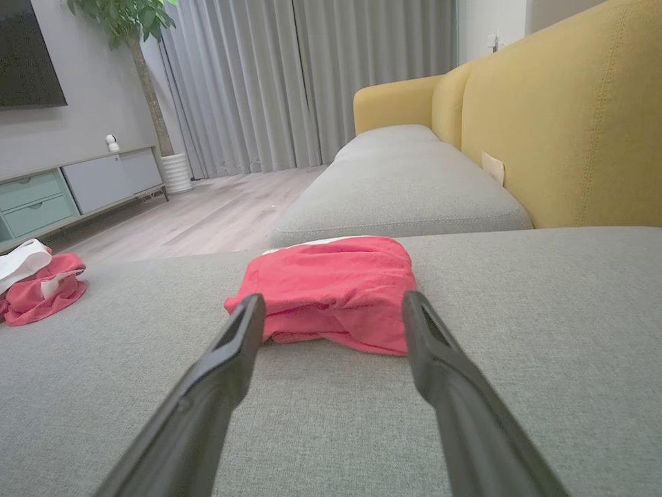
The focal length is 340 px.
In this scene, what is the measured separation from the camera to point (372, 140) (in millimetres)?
1972

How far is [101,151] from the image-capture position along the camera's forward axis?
2914 millimetres

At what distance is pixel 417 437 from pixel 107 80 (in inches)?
150.27

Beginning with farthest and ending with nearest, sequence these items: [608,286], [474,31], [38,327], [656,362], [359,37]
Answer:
[359,37] > [474,31] > [38,327] > [608,286] > [656,362]

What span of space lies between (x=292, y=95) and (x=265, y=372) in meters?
3.877

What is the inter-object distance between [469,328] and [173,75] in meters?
4.445

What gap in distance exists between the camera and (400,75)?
352.2 cm

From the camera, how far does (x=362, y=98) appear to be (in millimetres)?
2834

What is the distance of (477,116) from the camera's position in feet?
4.108

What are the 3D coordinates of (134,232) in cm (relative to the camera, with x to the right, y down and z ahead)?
(-131.5, -10.3, 227.0)

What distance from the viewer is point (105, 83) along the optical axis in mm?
2994

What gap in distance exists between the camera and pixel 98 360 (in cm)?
30.3

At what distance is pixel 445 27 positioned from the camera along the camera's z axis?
10.868 feet

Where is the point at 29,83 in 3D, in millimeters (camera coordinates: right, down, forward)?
(-2006, -1102, 2245)

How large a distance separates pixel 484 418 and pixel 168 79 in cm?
457.2

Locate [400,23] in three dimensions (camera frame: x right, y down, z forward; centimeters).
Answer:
(65.5, -212.3, 335.6)

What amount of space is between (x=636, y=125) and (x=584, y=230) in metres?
0.202

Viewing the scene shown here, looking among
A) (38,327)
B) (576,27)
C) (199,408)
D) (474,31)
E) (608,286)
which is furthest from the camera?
(474,31)

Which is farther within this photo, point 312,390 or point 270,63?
point 270,63

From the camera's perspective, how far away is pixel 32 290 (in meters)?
0.417

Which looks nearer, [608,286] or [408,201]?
[608,286]

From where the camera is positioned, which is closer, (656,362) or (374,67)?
(656,362)

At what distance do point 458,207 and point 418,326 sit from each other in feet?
2.126
